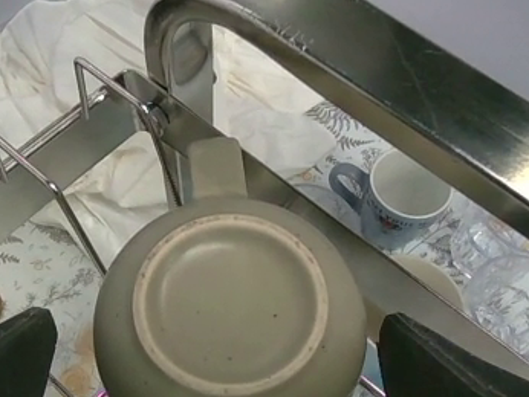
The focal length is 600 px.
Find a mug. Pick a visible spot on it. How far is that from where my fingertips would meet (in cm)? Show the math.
Where the fingertips would meet: pixel (208, 323), depth ≈ 14.9 cm
Mug: pixel (401, 199), depth ≈ 49.6 cm
Ahead = object depth − fingertip depth = 49.6 − 14.9 = 34.7 cm
Right of the fingertips ≈ 15.2 cm
Down from the fingertips ≈ -6.1 cm
Distance = √(ahead² + right² + down²) = √(34.7² + 15.2² + (-6.1)²) = 38.4 cm
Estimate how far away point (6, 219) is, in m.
0.168
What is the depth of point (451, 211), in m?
0.575
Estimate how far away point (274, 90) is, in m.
0.586
